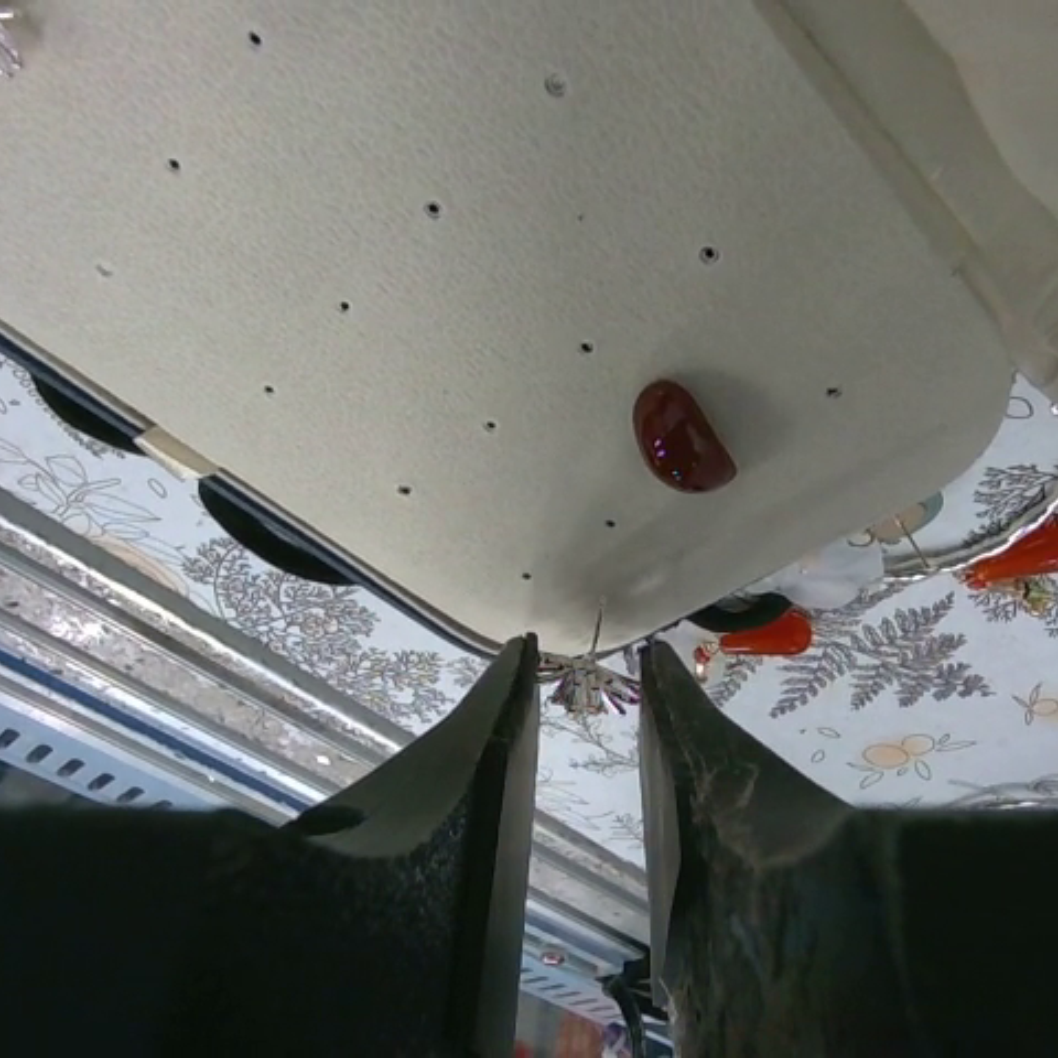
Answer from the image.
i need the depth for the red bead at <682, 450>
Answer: 4.6 inches
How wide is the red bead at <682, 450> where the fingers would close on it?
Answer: 0.4 inches
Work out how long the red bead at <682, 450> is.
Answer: 0.7 inches
